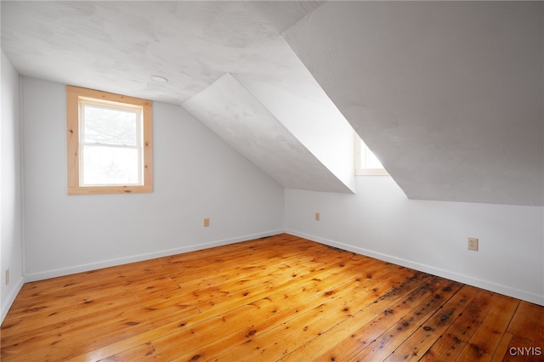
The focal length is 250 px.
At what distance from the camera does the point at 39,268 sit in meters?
2.48

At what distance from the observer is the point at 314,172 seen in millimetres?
3291

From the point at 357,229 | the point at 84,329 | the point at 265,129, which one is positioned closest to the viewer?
the point at 84,329

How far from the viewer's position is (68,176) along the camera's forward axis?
2596mm

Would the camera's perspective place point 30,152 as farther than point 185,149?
No

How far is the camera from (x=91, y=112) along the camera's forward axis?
9.29 feet

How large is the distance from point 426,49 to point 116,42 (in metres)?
1.95

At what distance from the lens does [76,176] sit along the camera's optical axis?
8.62 feet

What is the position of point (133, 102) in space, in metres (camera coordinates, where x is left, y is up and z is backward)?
(1.65, 0.93, -2.96)

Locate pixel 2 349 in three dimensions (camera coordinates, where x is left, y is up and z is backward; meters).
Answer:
(1.61, -1.00, -1.49)

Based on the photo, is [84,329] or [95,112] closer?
[84,329]

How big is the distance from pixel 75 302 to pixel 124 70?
6.61ft

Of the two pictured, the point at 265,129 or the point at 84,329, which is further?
the point at 265,129

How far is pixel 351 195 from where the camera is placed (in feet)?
11.1

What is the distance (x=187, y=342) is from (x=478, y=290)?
97.2 inches

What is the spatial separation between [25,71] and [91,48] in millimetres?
1013

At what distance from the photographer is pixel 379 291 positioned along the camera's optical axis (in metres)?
2.23

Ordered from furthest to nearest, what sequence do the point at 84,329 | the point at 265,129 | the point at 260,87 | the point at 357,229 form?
1. the point at 357,229
2. the point at 265,129
3. the point at 260,87
4. the point at 84,329

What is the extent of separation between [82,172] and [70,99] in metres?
0.77

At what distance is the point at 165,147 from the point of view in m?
3.22

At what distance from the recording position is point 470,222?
235cm

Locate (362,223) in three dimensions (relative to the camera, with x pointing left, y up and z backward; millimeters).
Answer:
(-1177, -547, -3252)

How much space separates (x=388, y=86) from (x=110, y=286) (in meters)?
2.87
